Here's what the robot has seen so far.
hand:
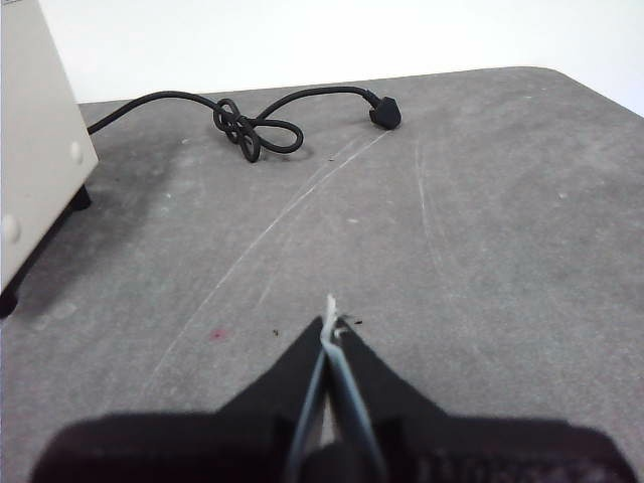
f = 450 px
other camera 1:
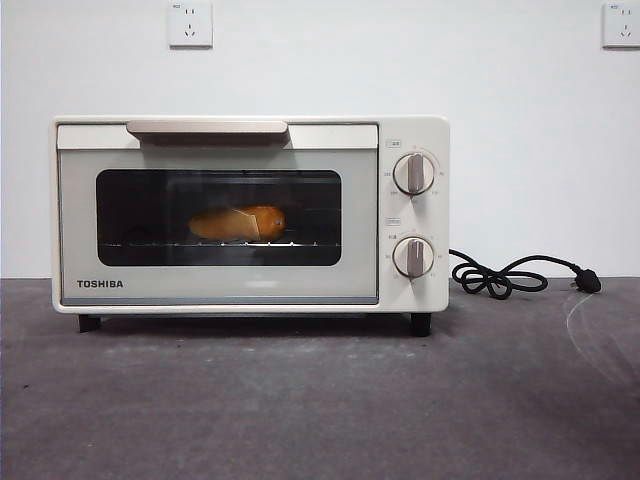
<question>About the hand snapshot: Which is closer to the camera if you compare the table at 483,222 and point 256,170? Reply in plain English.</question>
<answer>the table at 483,222</answer>
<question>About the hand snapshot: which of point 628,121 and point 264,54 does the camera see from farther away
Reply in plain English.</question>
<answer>Point 264,54 is the more distant one.</answer>
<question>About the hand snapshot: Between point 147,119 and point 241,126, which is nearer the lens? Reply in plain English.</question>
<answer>Pretty sure it's point 241,126.</answer>
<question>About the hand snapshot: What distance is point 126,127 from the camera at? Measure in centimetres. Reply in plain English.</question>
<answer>Estimated at 59.7 centimeters.</answer>
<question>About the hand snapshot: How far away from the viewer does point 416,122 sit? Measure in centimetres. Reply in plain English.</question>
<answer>It's roughly 56.4 centimeters from the lens.</answer>
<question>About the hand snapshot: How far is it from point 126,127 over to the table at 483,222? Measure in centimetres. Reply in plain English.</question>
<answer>Around 47.1 centimeters, point to point.</answer>
